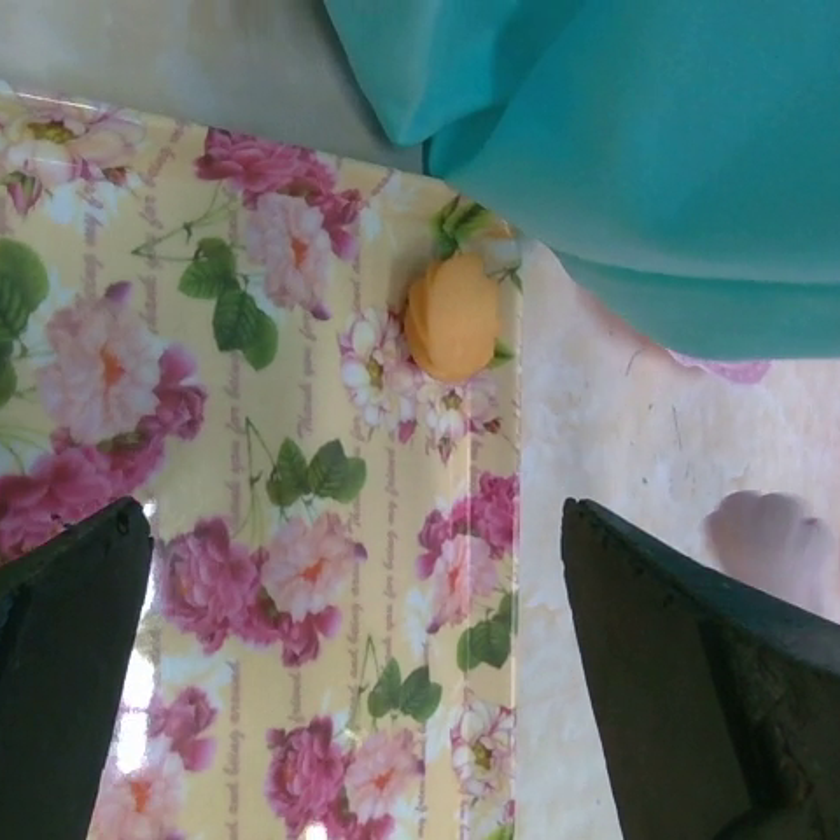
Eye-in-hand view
- If you start at the teal cloth at pixel (786, 167) and move toward the orange snack in the picture, do you go down or up?
(A) down
(B) up
- A
- Which is true of the teal cloth at pixel (786, 167) compared with the orange snack: it is farther from the camera, or it is closer to the camera?
(A) farther
(B) closer
- B
- I'm trying to figure out the layout here. Is the teal cloth at pixel (786, 167) on the left or the right of the orange snack in the photo?
(A) right
(B) left
- A
- The floral tray at pixel (70, 287) to the left of the fingertips?
(A) Yes
(B) No
- A
